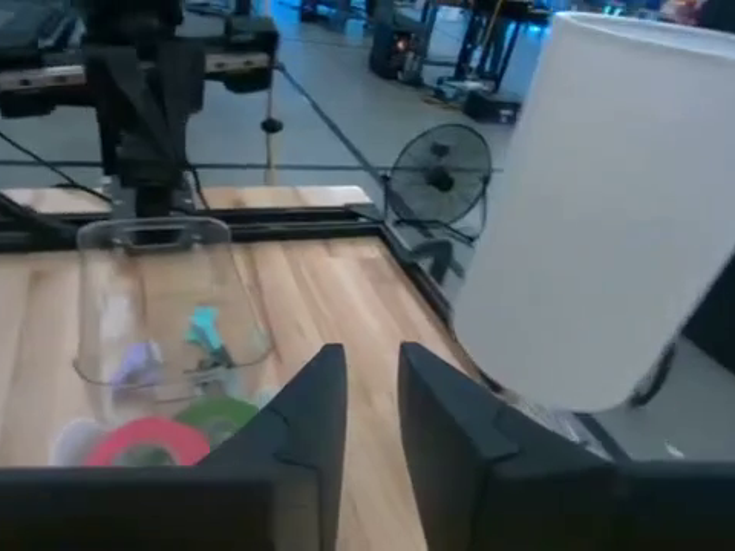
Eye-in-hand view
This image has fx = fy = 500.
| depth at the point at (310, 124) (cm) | 370 |
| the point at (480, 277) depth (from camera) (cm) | 39 |
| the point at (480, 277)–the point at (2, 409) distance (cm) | 46 |
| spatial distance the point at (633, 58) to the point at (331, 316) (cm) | 48 |
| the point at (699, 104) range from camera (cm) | 26 |
